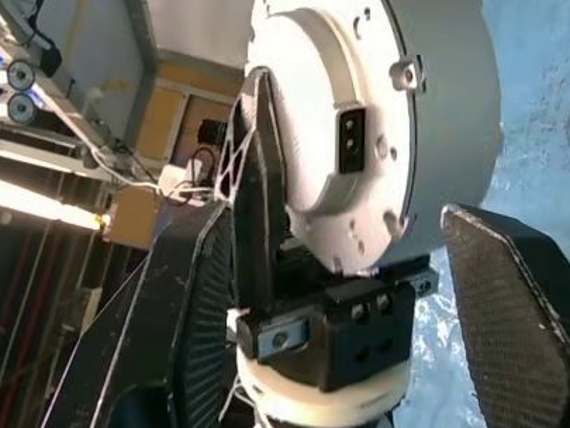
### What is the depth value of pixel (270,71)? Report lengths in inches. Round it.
That's 6 in.

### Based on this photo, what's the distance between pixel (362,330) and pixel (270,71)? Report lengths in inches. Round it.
They're about 3 in apart.

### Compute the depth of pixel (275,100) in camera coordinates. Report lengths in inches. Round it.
The depth is 6 in.

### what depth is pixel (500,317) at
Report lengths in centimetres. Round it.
About 8 cm.

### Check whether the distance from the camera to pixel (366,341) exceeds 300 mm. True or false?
false

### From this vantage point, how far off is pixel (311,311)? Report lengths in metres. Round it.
Estimated at 0.17 m.

